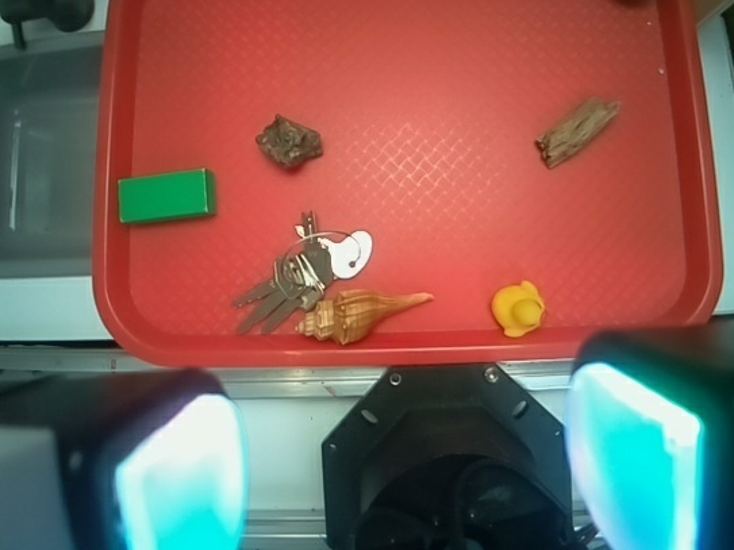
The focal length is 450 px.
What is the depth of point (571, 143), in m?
0.29
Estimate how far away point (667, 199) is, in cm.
30.1
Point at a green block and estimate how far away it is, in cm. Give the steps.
Position in the image: (179, 195)
Endpoints: (119, 201), (214, 191)
Size in the image = sqrt((214 - 119)^2 + (201 - 191)^2) = 96 px
Physical size ≈ 6.3 cm
Distance from the camera = focal length * physical size / size in the image = 450 * 6.3 / 96 = 29.5 cm
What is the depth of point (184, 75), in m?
0.30
